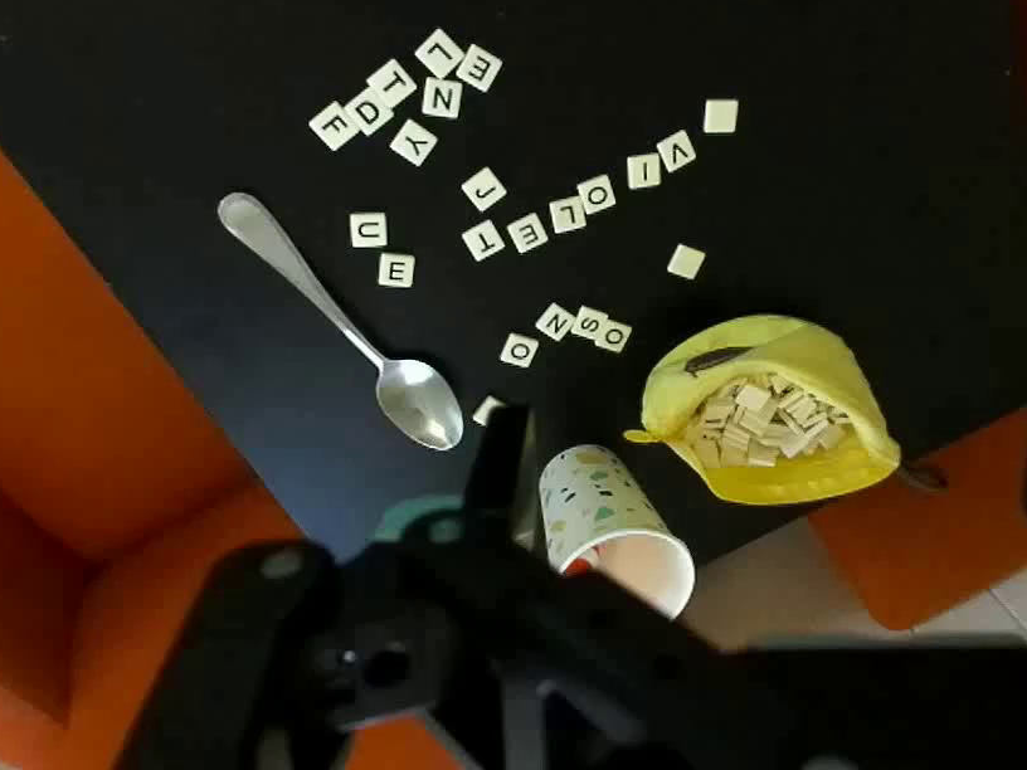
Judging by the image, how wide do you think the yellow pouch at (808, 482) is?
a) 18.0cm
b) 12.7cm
b) 12.7cm
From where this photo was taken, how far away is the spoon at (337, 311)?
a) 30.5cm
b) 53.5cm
b) 53.5cm
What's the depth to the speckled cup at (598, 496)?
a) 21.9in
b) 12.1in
a) 21.9in
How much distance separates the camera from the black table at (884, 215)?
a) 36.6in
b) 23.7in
b) 23.7in
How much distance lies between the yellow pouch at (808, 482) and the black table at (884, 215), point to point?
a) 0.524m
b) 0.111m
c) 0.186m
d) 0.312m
c) 0.186m
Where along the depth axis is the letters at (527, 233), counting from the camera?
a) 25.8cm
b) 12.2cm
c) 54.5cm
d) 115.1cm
c) 54.5cm
